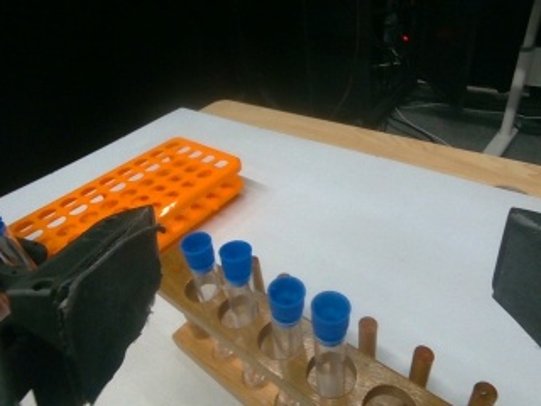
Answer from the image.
Input: Need depth of the wooden rack at (x=303, y=373) from the camera. Measure in meters. Reply in plain English.
Output: The depth is 0.17 m.
Input: Need depth of the point at (x=460, y=73) from the camera. Measure in meters. Reply in plain English.
Output: The depth is 1.53 m.
Input: Need depth of the point at (x=139, y=381) from the camera. Measure in meters. Reply in plain English.
Output: The depth is 0.27 m.
Input: Need depth of the point at (x=29, y=219) from the camera. Measure in meters. Reply in plain English.
Output: The depth is 0.37 m.
